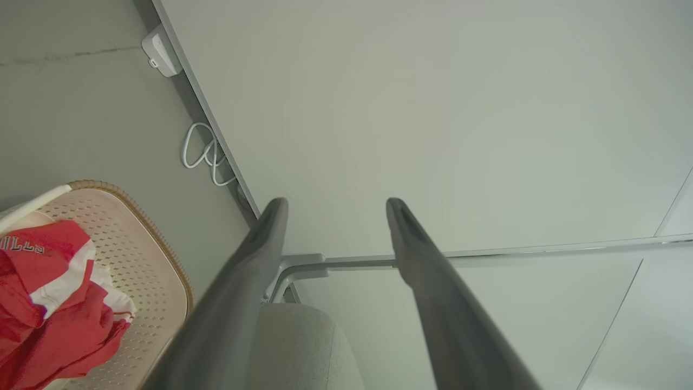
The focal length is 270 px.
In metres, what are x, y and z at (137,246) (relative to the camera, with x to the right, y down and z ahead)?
(-0.329, 0.095, 0.407)

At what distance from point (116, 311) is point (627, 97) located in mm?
1082

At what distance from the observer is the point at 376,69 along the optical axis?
0.570 metres

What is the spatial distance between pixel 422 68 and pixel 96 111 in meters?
0.638

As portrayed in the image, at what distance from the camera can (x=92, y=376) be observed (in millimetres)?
357

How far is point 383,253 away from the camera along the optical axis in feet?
2.901

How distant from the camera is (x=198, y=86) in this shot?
630 mm

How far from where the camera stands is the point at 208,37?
1.861ft

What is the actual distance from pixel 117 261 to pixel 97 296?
0.066 meters

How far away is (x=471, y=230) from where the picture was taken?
2.593ft

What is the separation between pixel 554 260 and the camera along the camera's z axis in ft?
2.625

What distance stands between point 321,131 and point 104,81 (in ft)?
1.452

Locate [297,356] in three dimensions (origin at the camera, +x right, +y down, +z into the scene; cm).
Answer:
(-10.7, 37.1, 56.8)

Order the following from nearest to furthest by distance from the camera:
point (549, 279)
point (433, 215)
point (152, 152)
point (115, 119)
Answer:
point (115, 119) → point (152, 152) → point (433, 215) → point (549, 279)

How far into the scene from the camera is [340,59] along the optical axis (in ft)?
1.861

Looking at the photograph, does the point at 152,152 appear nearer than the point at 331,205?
Yes

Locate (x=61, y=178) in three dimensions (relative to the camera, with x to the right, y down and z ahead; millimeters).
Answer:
(-457, -12, 401)

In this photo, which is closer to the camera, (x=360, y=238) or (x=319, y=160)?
(x=319, y=160)

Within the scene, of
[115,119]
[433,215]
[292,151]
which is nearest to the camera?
[115,119]

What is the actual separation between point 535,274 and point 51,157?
1.212 m

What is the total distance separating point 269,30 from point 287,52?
5.4 cm

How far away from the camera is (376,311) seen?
1.060 m

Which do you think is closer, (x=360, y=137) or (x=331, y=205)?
(x=360, y=137)
